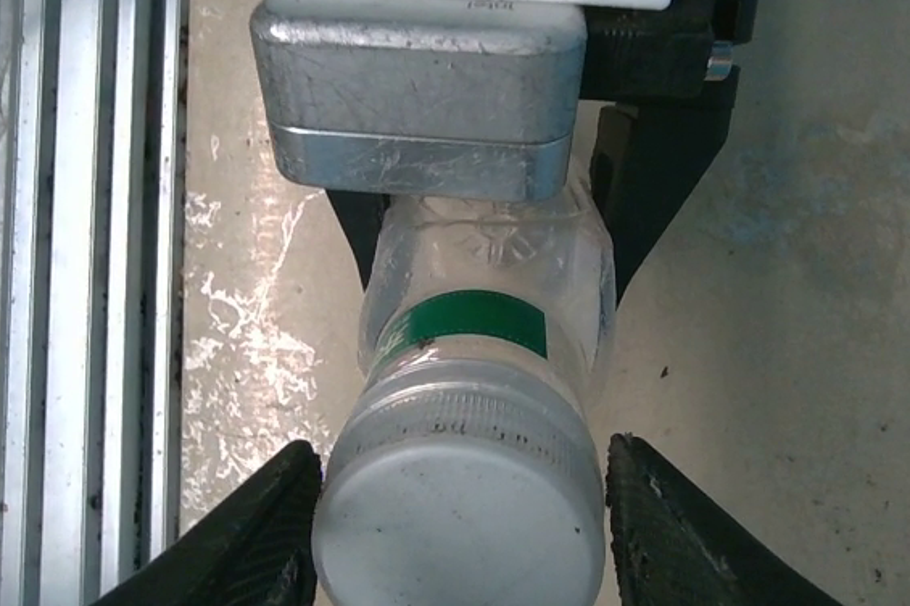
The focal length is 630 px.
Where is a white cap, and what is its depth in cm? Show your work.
Pixel: (458, 527)
Edge pixels: (321, 504), (601, 504)
Span in pixels = 601 - 321 = 280 px
Actual span: about 3.7 cm
Depth = focal length * actual span / span in pixels = 630 * 3.7 / 280 = 8.3 cm
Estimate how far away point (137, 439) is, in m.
0.297
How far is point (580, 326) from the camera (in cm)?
12.9
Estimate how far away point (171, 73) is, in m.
0.302
